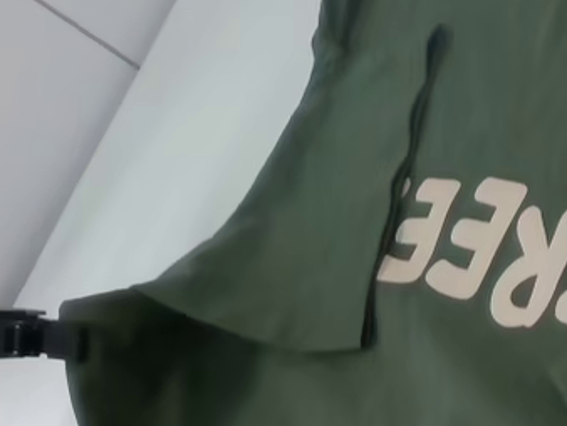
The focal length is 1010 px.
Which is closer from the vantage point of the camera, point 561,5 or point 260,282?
point 561,5

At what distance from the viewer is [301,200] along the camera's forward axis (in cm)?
56.9

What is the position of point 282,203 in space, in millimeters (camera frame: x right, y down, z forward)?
(0, -5, 582)

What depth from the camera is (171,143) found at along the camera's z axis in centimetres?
80.3

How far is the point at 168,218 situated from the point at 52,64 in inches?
12.31

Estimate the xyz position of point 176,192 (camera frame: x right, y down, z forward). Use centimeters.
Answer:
(-7.8, -1.5, 74.4)

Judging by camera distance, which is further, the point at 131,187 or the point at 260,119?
the point at 131,187

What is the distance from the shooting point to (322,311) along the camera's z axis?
496 millimetres

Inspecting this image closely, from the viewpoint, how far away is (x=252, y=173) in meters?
0.649

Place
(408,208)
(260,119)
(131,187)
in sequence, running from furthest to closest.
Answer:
(131,187)
(260,119)
(408,208)

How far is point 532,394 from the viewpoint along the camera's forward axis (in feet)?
1.190

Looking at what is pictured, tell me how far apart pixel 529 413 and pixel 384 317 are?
0.109 m

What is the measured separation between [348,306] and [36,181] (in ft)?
1.839

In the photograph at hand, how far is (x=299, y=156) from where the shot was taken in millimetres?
596

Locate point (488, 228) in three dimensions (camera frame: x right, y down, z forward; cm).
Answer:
(8.8, 0.7, 43.3)

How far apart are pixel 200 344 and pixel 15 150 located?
46.1 cm

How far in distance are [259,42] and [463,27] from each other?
25.6 cm

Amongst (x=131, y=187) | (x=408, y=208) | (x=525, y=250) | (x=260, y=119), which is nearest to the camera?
(x=525, y=250)

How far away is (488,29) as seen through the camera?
507 mm

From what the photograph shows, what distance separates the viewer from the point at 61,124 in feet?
3.210

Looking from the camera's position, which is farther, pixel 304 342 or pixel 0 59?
pixel 0 59

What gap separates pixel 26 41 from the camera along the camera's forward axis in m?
0.959

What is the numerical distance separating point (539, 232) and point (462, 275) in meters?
0.041
